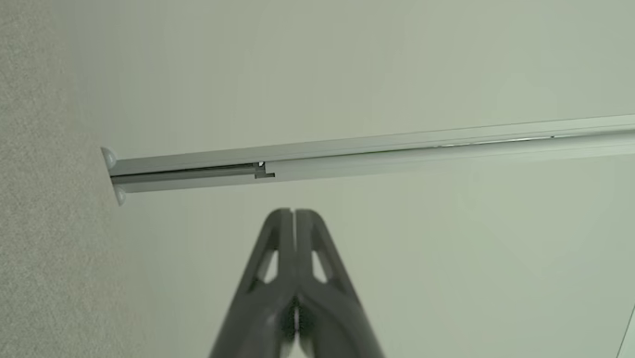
The actual distance between the spot at column 594, row 192 and the spot at column 0, row 239 is close to 933 millimeters.
The spot at column 539, row 326 is at a depth of 992 millimeters.
Weighing the spot at column 594, row 192 against the spot at column 10, row 302 for camera distance, the nearer is the spot at column 10, row 302.
From the camera's viewpoint, the closer of the spot at column 16, row 255 and the spot at column 350, row 189 is the spot at column 16, row 255.
From the lens, the spot at column 0, row 239 is about 226 millimeters away.
Measured point to point, the spot at column 539, row 326 and the spot at column 350, row 189 are 555 millimeters apart.
The scene depth at the spot at column 480, row 26 is 705 millimeters.
The distance from the spot at column 10, row 302 to the spot at column 480, row 26 is 696 millimeters.
